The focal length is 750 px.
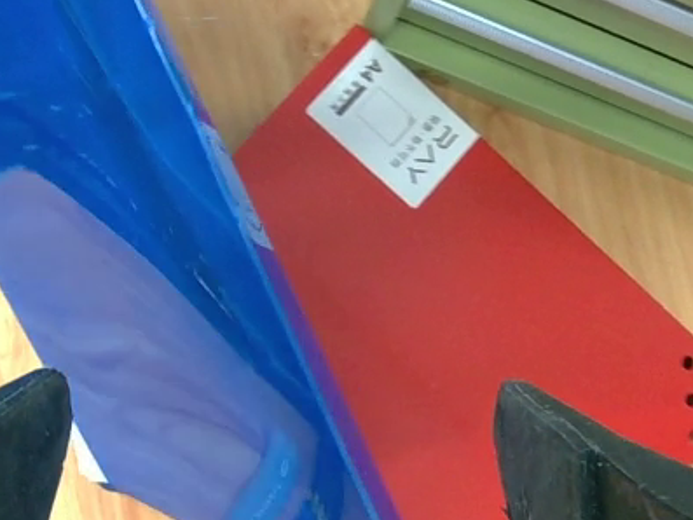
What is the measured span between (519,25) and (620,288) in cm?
15.6

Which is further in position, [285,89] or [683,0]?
[285,89]

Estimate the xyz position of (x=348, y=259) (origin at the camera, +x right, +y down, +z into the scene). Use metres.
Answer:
(0.000, 0.000, 0.403)

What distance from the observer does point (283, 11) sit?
44.8 centimetres

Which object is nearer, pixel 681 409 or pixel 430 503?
pixel 430 503

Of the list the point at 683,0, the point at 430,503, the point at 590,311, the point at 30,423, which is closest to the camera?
the point at 30,423

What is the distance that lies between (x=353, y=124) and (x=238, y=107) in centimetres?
7.0

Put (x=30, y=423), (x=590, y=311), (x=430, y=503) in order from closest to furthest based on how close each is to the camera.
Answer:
(x=30, y=423)
(x=430, y=503)
(x=590, y=311)

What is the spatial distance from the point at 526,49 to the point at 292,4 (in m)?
0.143

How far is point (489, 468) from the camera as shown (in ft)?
1.319

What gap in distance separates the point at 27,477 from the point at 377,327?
11.27 inches

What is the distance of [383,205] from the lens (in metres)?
0.410

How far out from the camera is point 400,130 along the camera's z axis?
1.370ft

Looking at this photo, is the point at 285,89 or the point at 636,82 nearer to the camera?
the point at 636,82

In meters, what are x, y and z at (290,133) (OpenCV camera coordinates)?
(-0.031, -0.067, 0.406)

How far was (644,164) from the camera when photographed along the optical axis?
18.58 inches

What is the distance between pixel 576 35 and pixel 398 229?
13.2 centimetres

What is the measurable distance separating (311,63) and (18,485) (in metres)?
0.362

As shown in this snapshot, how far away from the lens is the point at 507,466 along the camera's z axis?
13.9 cm

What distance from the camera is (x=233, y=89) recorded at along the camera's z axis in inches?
17.09

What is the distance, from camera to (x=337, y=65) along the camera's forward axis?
41.5 centimetres

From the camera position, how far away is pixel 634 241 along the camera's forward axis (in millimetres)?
464

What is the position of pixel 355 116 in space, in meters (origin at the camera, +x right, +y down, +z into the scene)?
(0.004, -0.078, 0.414)
